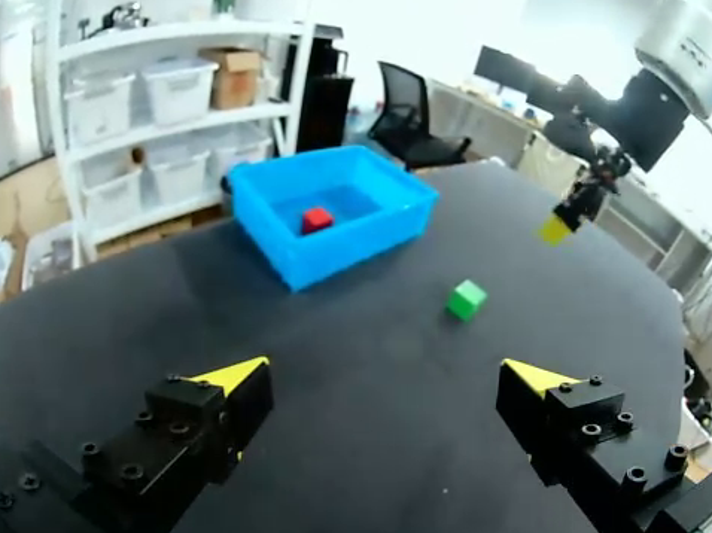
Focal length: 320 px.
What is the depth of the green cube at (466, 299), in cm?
37.3
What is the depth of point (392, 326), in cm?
31.8
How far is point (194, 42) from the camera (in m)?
1.12
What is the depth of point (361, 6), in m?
1.76
